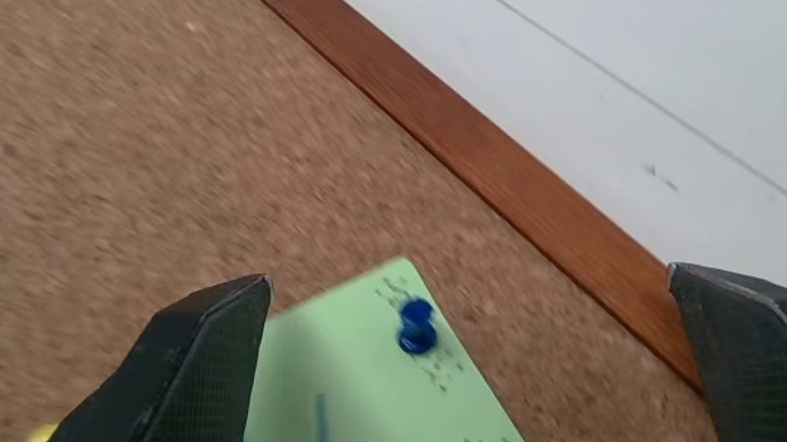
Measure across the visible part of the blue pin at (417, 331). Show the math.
Actual span ≈ 1.1 cm
Edges: (417, 297), (417, 354)
Apparent span = 354 - 297 = 57 px
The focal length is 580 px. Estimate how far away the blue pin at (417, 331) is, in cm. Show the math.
Distance from the camera = focal length × actual span / apparent span = 580 × 1.1 / 57 = 11.2 cm
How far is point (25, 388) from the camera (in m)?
0.104
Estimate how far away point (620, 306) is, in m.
0.122
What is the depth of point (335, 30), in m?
0.160
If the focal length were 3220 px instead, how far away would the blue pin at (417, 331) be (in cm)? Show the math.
Distance from the camera = focal length × actual span / apparent span = 3220 × 1.1 / 57 = 62.1 cm
